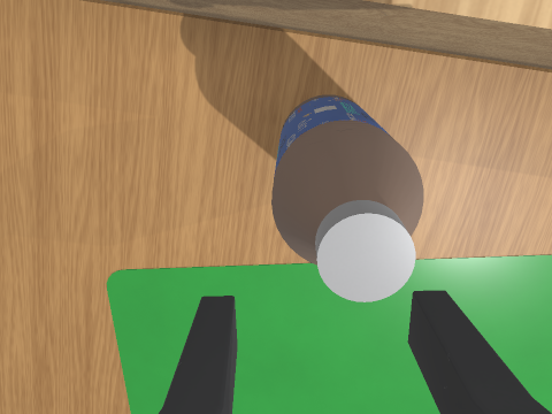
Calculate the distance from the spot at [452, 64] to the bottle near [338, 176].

7.0 in

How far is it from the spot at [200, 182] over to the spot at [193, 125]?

1.6 in

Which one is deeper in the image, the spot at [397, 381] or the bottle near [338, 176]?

the spot at [397, 381]

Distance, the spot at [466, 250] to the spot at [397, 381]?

4.7 in

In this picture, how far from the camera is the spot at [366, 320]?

14.3 in

